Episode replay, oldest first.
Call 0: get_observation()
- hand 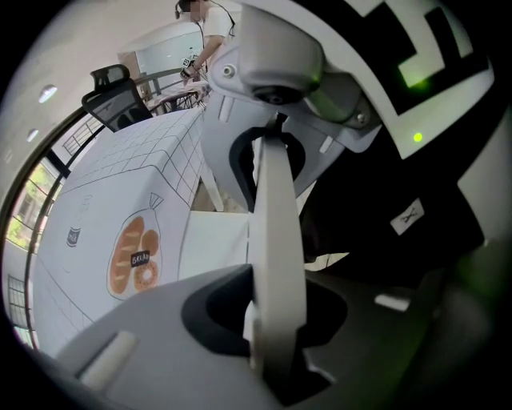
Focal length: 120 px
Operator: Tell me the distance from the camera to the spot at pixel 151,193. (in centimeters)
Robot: About 18cm
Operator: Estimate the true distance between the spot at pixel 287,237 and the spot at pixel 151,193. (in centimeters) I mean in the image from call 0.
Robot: About 25cm
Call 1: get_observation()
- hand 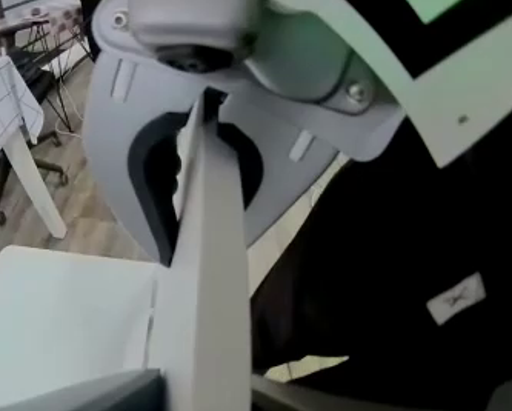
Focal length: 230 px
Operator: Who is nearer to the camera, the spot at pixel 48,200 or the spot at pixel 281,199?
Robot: The spot at pixel 281,199
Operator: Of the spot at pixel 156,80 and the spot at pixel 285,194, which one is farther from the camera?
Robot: The spot at pixel 285,194
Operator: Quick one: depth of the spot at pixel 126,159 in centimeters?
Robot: About 8cm
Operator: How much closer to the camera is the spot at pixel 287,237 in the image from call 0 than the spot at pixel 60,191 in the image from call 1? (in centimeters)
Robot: 81cm
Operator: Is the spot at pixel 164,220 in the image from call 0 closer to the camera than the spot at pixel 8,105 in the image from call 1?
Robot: Yes
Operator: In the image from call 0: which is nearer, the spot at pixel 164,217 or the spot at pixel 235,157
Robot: The spot at pixel 235,157
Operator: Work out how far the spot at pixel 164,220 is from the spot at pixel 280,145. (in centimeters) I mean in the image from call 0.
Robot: About 27cm
